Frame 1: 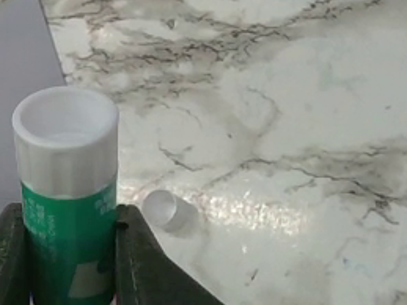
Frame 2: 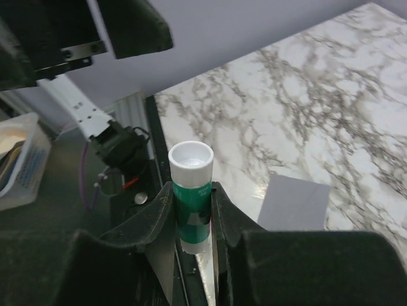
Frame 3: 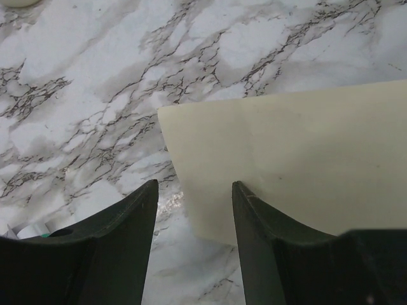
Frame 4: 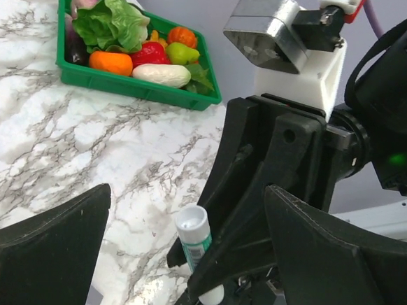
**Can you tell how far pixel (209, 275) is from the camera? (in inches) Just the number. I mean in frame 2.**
17.1

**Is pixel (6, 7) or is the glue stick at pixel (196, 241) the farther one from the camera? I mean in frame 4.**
pixel (6, 7)

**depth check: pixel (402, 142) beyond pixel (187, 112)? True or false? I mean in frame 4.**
False

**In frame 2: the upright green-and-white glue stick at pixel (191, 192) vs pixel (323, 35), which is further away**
pixel (323, 35)

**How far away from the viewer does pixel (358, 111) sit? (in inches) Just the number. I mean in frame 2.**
21.1

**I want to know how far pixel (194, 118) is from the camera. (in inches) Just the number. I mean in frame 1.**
14.1

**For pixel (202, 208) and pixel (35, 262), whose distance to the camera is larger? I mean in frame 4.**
pixel (202, 208)

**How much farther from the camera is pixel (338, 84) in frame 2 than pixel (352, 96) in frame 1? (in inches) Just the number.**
10.2

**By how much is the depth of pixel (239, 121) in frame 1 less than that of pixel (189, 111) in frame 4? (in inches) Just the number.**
13.7

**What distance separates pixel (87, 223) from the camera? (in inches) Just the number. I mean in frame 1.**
4.6

